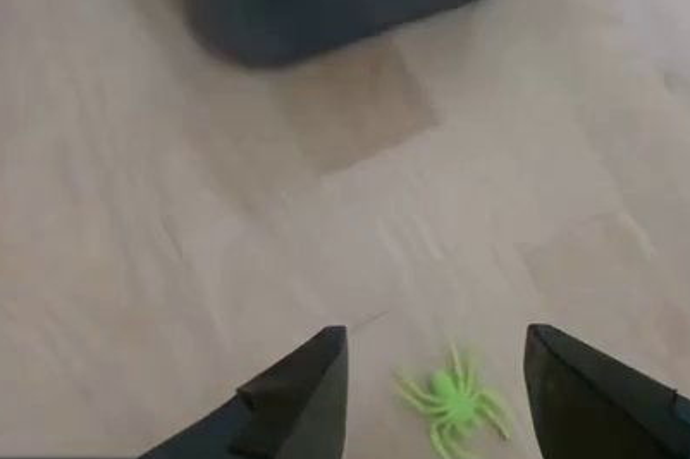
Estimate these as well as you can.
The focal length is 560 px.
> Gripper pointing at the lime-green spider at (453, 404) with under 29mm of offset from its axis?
no
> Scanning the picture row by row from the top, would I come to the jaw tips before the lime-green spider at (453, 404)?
yes
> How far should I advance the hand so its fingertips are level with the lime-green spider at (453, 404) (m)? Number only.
0.049
